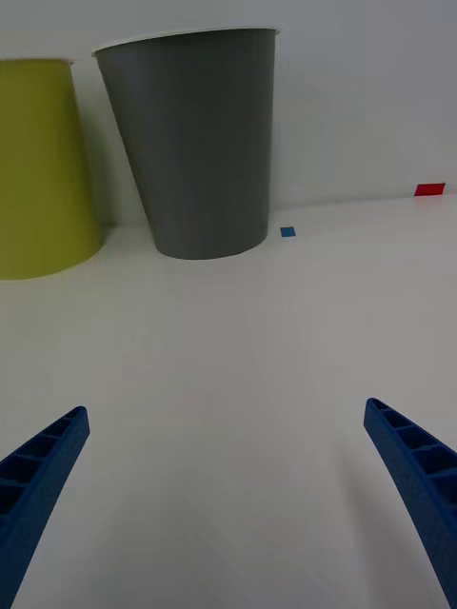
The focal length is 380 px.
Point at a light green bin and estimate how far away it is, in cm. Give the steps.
Pixel: (43, 167)
Edge pixels: (53, 59), (53, 273)
Span in pixels = 273 − 59 = 214 px
Physical span ≈ 23.6 cm
Depth = focal length × physical span ÷ span in pixels = 380 × 23.6 ÷ 214 = 41.9 cm
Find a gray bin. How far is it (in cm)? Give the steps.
Pixel: (195, 144)
Edge pixels: (185, 32), (197, 259)
Span in pixels = √((197 − 185)² + (259 − 32)²) = 227 px
Physical span ≈ 22.7 cm
Depth = focal length × physical span ÷ span in pixels = 380 × 22.7 ÷ 227 = 38.0 cm
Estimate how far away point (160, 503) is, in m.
0.195
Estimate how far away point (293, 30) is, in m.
0.481
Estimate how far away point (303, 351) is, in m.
0.291
